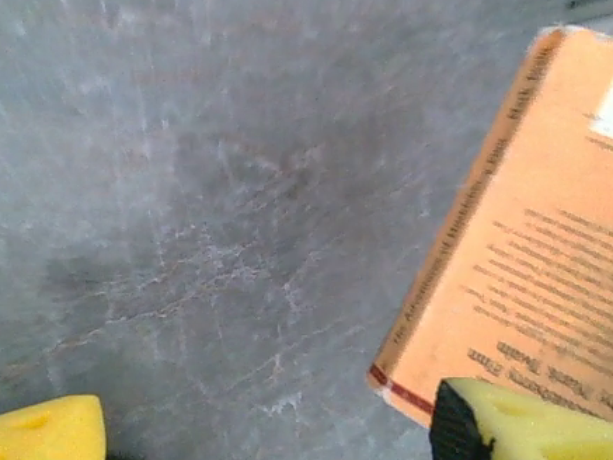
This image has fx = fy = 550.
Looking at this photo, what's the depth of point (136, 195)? ~28.0cm.
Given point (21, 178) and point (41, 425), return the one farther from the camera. Point (21, 178).
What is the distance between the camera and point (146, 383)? ~29.0cm.
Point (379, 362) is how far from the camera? ~24.5cm.
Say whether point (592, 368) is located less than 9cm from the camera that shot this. Nope.
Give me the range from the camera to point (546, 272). ~23.0cm.
